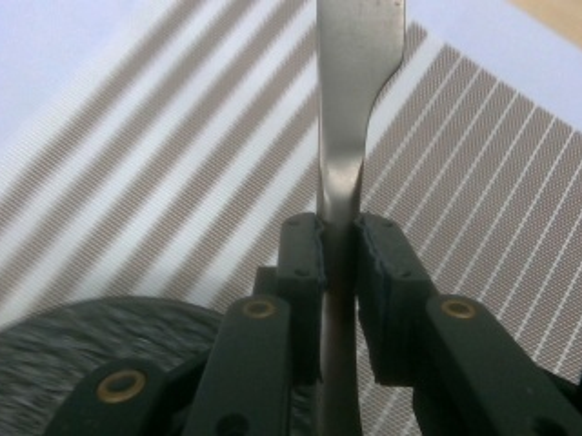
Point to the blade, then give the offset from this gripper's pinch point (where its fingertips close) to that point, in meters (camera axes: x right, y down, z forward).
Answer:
[357,55], offset (0.003, -0.043, -0.023)

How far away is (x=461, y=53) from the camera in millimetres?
234

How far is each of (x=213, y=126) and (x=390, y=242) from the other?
0.519 feet

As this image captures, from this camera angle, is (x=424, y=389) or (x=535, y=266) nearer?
(x=424, y=389)

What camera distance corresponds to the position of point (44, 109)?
217 mm

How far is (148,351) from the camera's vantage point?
176 millimetres

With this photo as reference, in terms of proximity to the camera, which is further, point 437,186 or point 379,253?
point 437,186

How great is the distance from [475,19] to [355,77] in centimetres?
20.1

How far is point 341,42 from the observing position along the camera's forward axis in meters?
0.09

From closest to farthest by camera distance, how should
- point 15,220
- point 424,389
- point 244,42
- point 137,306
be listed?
point 424,389, point 137,306, point 15,220, point 244,42

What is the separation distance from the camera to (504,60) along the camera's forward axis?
234 millimetres

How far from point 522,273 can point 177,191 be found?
190mm

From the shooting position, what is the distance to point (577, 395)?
0.06 m

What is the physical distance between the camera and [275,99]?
0.732 ft

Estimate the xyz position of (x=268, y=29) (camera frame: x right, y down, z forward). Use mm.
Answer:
(-13, -111, 232)

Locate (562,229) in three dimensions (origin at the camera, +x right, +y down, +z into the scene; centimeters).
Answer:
(15.2, 0.7, 21.5)

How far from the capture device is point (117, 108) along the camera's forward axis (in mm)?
218

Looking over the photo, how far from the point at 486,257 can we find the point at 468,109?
0.09m
